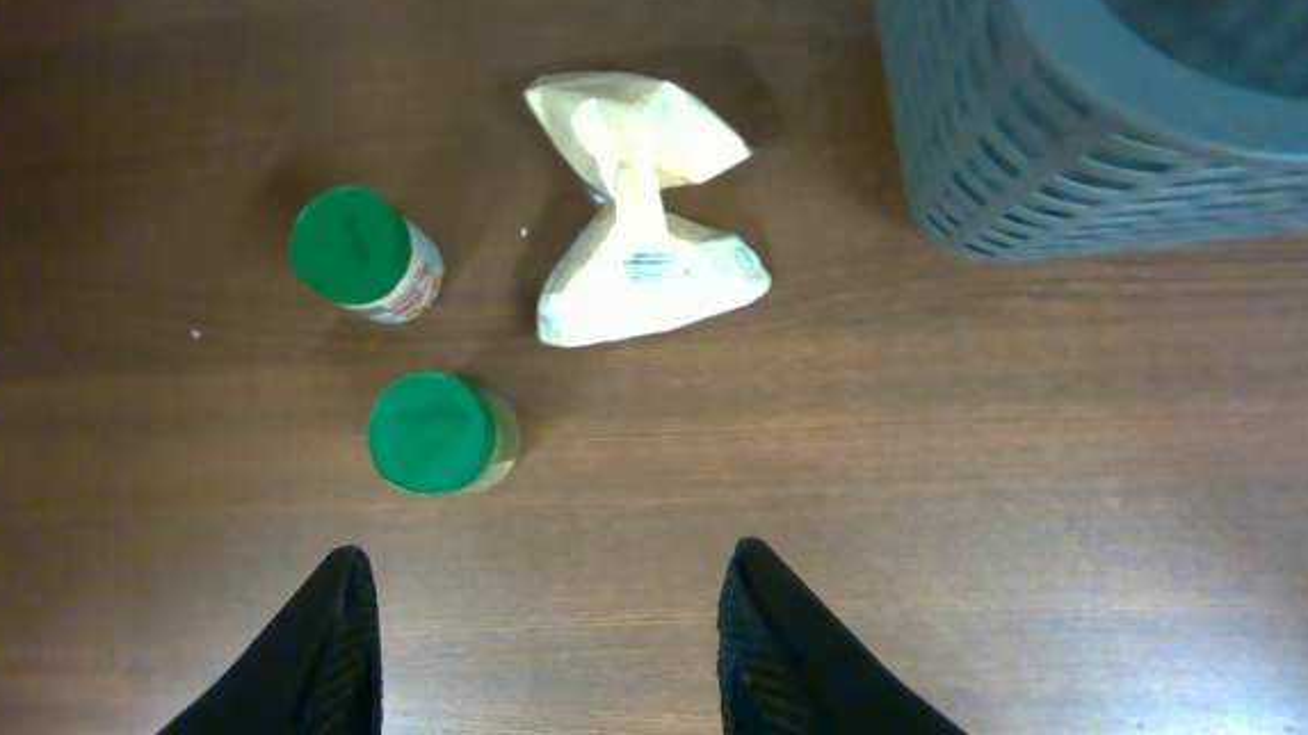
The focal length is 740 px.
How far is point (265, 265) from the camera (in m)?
0.522
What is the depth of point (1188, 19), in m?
0.425
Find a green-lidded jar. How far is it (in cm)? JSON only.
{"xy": [443, 425], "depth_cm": 39.3}
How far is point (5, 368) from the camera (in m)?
0.540
